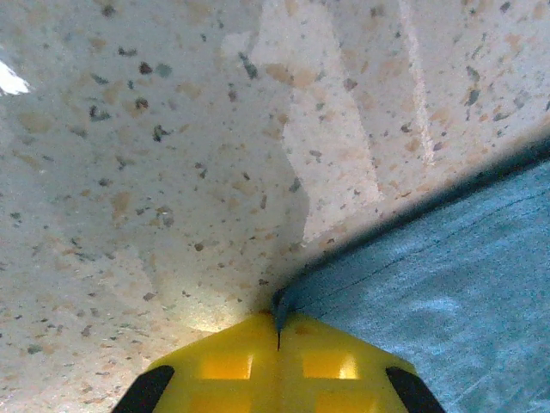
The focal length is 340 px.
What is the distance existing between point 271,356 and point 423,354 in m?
0.083

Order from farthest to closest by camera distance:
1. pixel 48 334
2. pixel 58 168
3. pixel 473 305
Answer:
pixel 473 305 → pixel 48 334 → pixel 58 168

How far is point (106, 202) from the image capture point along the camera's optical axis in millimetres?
58

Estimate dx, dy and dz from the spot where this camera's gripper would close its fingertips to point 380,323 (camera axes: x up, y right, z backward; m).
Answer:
(-0.002, 0.031, -0.010)

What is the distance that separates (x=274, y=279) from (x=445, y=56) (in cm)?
5.8

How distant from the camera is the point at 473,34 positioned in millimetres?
57

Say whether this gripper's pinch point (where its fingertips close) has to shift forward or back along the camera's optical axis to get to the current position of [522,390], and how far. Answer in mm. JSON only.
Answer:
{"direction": "forward", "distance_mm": 78}

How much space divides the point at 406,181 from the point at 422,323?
6.1 centimetres

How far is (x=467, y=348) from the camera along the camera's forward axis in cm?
13.0

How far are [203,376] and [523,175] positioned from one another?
0.281 ft

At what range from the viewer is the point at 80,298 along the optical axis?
0.226 feet

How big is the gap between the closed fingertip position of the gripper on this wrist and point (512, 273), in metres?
0.077

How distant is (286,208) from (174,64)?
0.111ft

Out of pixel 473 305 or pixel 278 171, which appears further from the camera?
pixel 473 305

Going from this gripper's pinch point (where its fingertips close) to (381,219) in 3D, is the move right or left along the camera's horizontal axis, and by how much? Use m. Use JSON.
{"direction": "right", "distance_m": 0.024}

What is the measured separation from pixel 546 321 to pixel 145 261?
15.4 centimetres

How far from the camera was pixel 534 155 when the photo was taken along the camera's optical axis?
0.079 m

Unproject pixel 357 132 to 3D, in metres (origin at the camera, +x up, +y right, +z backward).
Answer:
(0.014, 0.015, -0.062)

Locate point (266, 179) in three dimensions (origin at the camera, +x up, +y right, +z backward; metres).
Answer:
(0.005, -0.002, -0.063)

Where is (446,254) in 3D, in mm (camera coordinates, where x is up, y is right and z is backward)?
(-13, 47, -92)

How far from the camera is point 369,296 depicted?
0.308ft

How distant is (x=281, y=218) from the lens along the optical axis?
7.0cm

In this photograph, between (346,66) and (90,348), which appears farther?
(90,348)

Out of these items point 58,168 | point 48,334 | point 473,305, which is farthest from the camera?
point 473,305

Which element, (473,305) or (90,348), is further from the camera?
(473,305)

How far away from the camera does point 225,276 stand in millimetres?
76

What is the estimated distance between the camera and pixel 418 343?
11.7 centimetres
